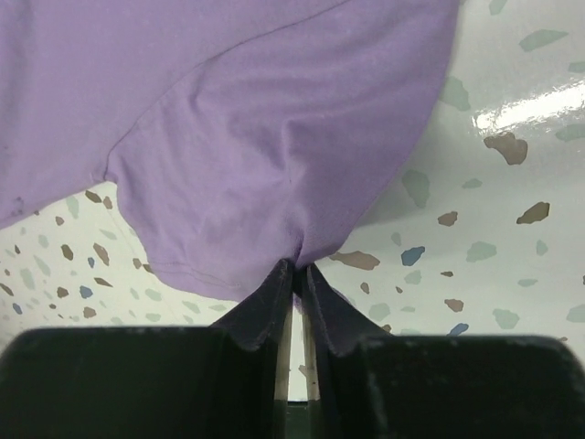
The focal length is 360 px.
Q1. quick check: the soft lavender-purple cloth t-shirt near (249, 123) left or right of the tool tip
A1. left

Q2. Project the fingertip-to-soft lavender-purple cloth t-shirt vector onto the approach axis: how long is it? I need it in m.
A2. 0.078

